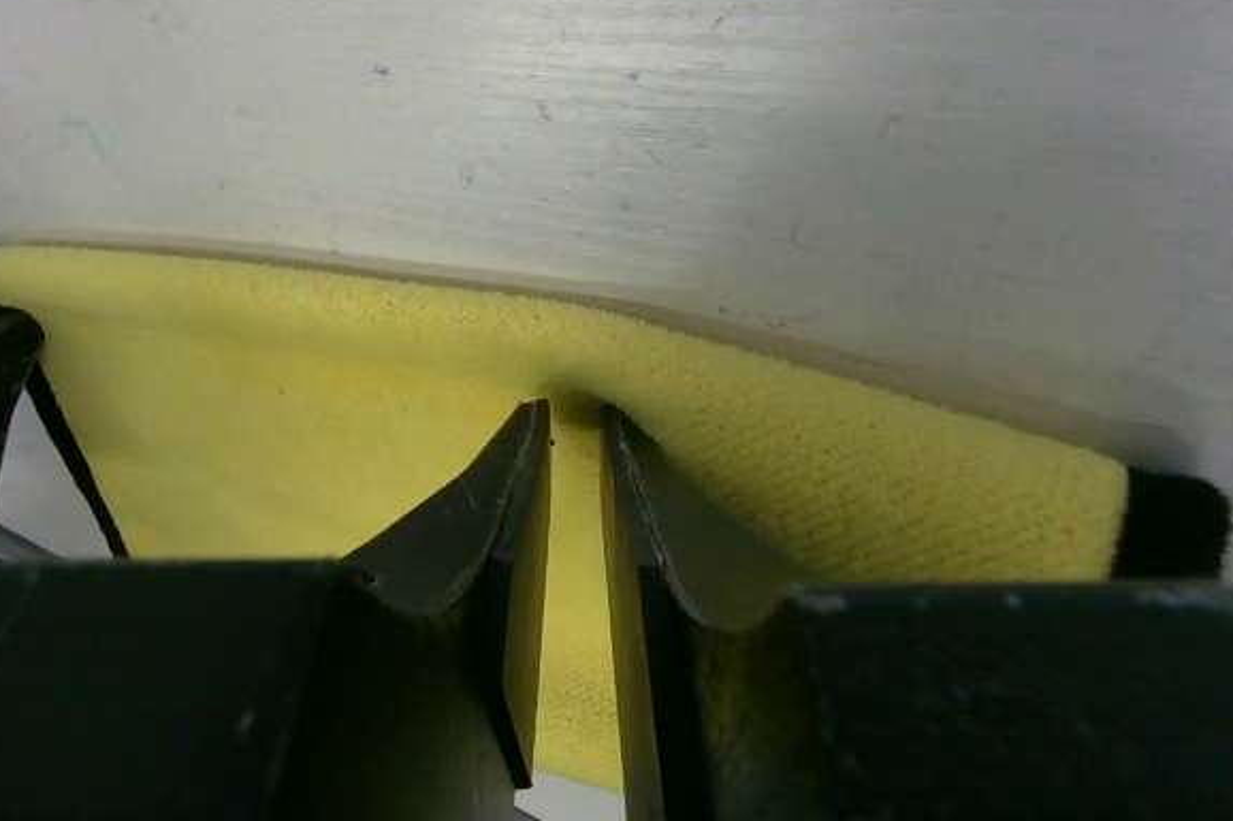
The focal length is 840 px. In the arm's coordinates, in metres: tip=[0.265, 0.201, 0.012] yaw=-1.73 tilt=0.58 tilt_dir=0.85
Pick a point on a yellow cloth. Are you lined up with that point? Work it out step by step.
Yellow cloth: at (312, 376)
Where the gripper would land: (574, 423)
Offset right in the image ≈ -0.067 m
Offset up in the image ≈ -0.015 m, ignoring height (the point only appears above the landing spot because of the viewpoint)
Image right, in the arm's axes = (cos(yaw), sin(yaw)) = (cos(-1.73), sin(-1.73)) = (-0.159, -0.987)
Image up, in the arm's axes = (-sin(yaw), cos(yaw)) = (0.987, -0.159)
Move = offset right * image right + offset up * image up = -0.067 * (-0.159, -0.987) + (-0.015) * (0.987, -0.159) = (-0.004, 0.069) m
Goal = tip + move = (0.265, 0.201) + (-0.004, 0.069) = (0.261, 0.270) m
Distance to move = sqrt((-0.004)^2 + 0.069^2) = 0.069 m
Lined up (within 0.02 m)? 0.069 >= 0.02, so no
